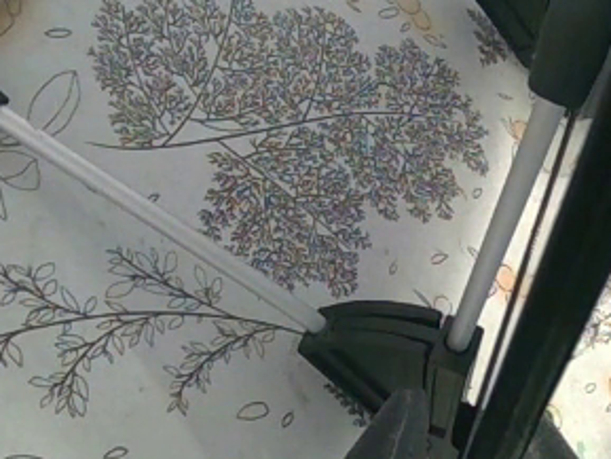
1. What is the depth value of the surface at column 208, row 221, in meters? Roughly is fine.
The camera is 0.23 meters from the surface at column 208, row 221.
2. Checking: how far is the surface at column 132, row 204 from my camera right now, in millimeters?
About 209 millimeters from the camera.
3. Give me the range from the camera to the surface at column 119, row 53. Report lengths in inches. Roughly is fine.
Around 9 inches.
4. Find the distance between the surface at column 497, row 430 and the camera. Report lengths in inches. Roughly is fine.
Depth: 4 inches.
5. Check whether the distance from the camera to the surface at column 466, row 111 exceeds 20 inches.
No
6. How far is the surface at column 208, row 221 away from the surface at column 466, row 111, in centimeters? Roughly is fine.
Around 11 centimeters, point to point.
